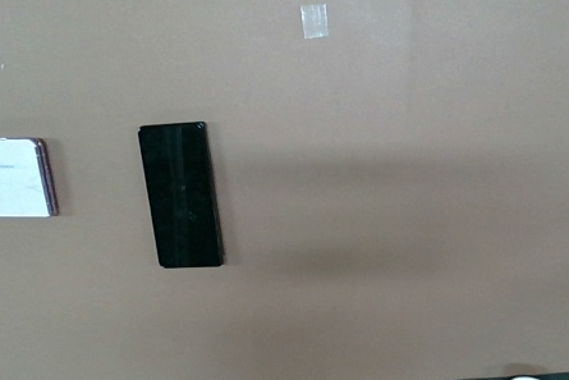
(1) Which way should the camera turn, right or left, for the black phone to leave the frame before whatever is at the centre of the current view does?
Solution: Right
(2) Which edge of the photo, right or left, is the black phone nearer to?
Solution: Left
